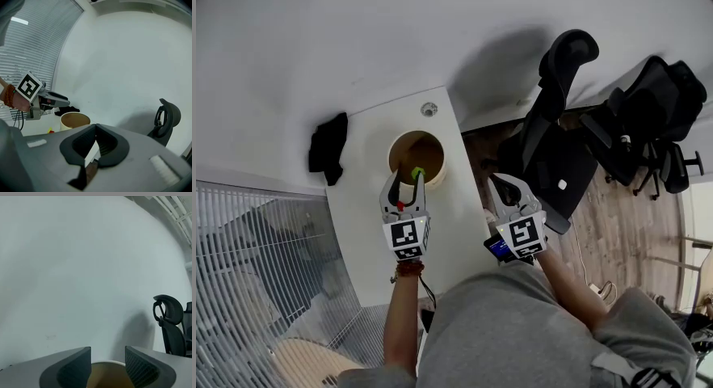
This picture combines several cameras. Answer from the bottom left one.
1. Can you tell how far the surface at (84, 335) is from the camera?
[1] 238 cm
[2] 78 cm
[3] 136 cm
[4] 45 cm
4
2. quick check: the surface at (141, 331) or the surface at (60, 332) closer to cam?
[1] the surface at (141, 331)
[2] the surface at (60, 332)
2
3. Looking at this photo, what's the depth of the surface at (175, 310)?
[1] 31 cm
[2] 45 cm
1
4. Give the 3D distance separating the surface at (62, 295) and the surface at (76, 308).
[1] 10 cm
[2] 4 cm
[3] 17 cm
[4] 6 cm
1
5. Depth of the surface at (76, 308) from the viewer?
[1] 163 cm
[2] 86 cm
[3] 46 cm
[4] 308 cm
3
